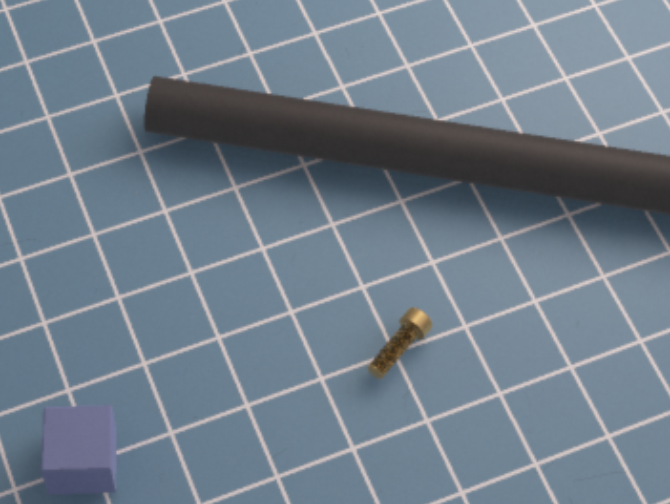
Q1. Find the depth of the block at (79, 449).
A1. 570 mm.

Q2. Quick one: depth of the hammer at (590, 174)?
A2. 644 mm.

Q3. Need depth of point (67, 350) from the camera.
A3. 617 mm.

Q4. Checking: how far is the bolt at (401, 340) from my camera right now?
A4. 617 mm.

Q5. Depth to point (71, 476), please.
A5. 571 mm.

Q6. Find the distance between the block at (79, 449) and the hammer at (590, 174).
A6. 241 mm.

Q7. Tell me if point (92, 396) is beyond 400 mm from the camera. (Y/N)
A7. Y.

